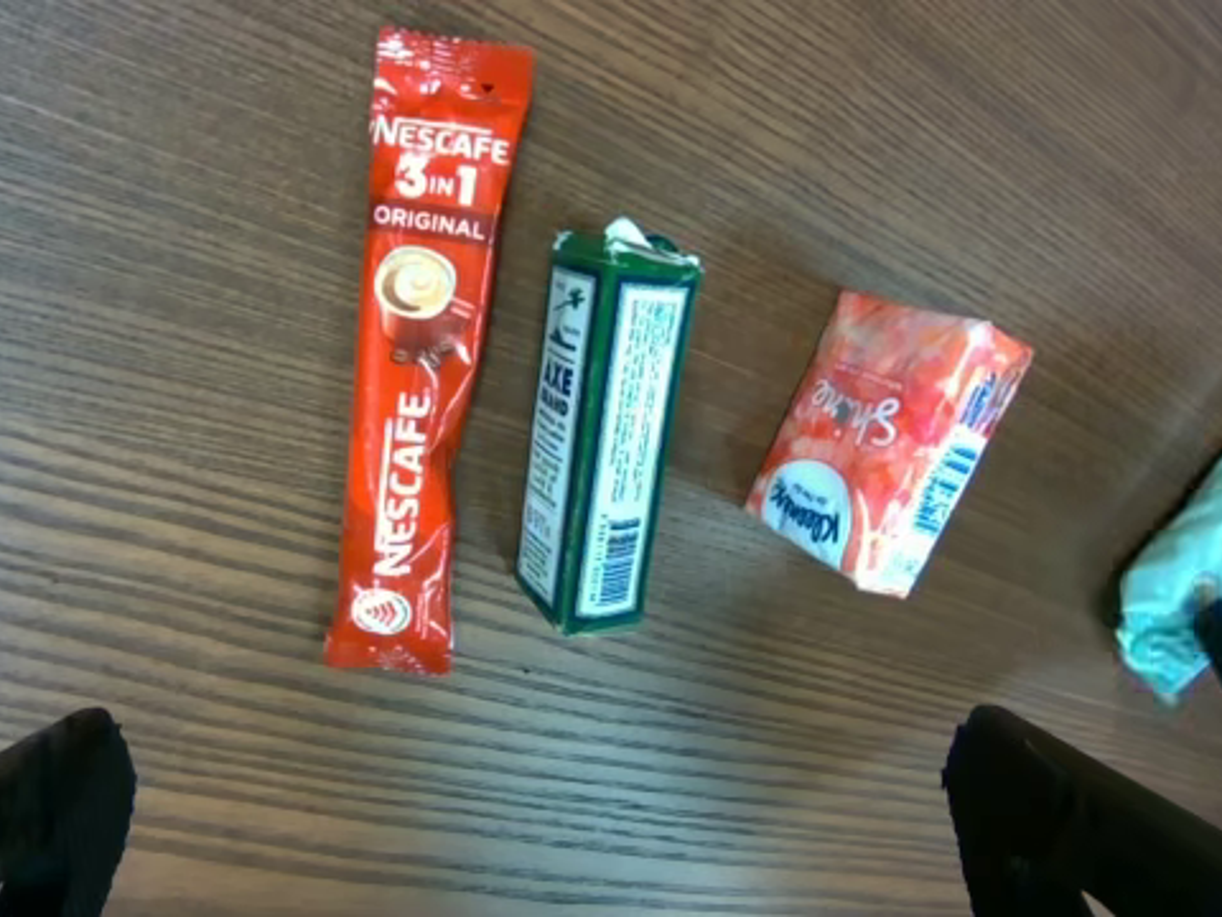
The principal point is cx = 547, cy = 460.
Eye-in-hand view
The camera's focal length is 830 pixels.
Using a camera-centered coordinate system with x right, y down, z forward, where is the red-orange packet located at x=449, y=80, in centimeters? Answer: (-2.0, -8.2, 17.7)
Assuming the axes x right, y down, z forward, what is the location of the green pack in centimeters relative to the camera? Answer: (1.8, -3.9, 18.1)
